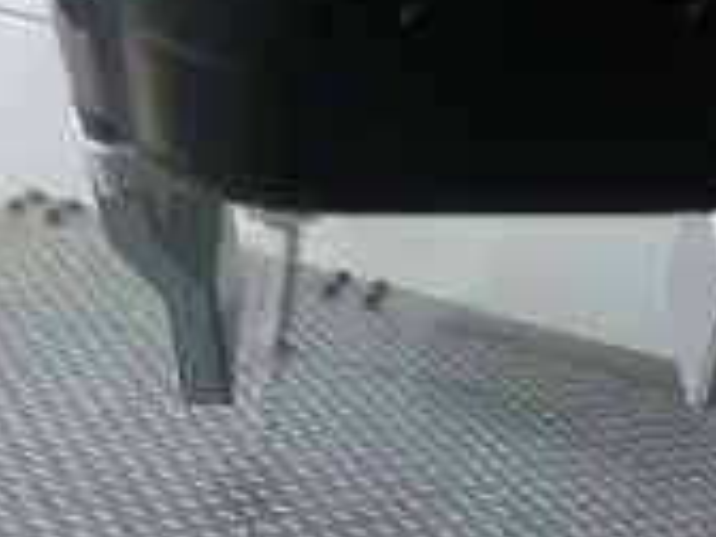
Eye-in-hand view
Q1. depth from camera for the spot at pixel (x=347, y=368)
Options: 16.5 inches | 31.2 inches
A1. 31.2 inches

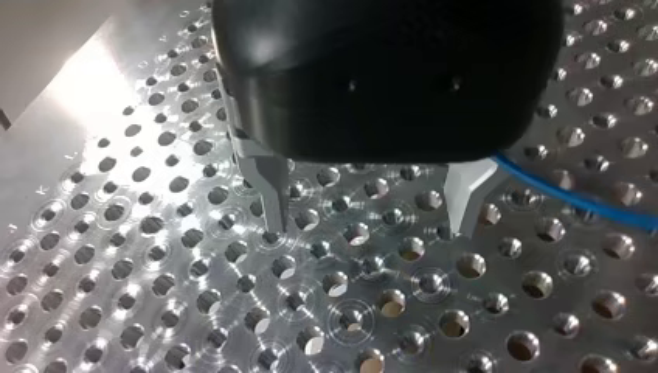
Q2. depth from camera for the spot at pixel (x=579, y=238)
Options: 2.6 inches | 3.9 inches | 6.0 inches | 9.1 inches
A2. 6.0 inches

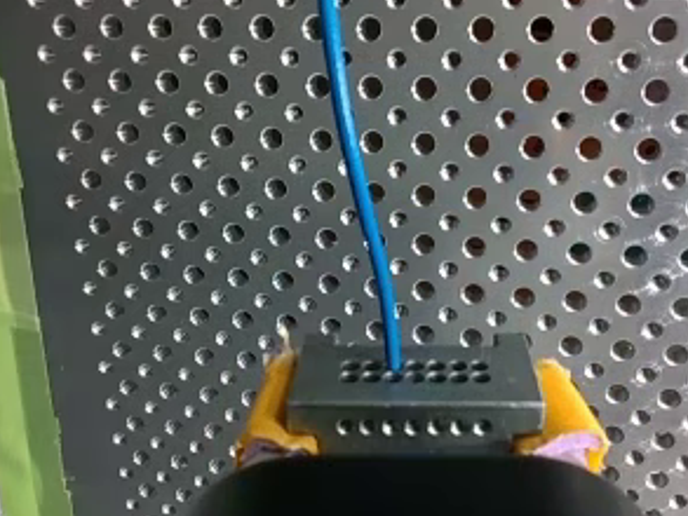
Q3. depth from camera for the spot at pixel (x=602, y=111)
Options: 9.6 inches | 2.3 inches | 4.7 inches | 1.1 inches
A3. 9.6 inches

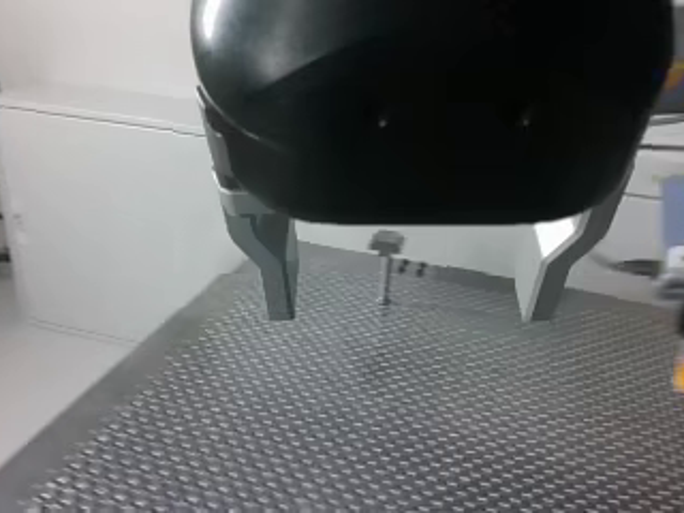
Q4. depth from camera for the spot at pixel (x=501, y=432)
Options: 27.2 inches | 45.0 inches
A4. 27.2 inches

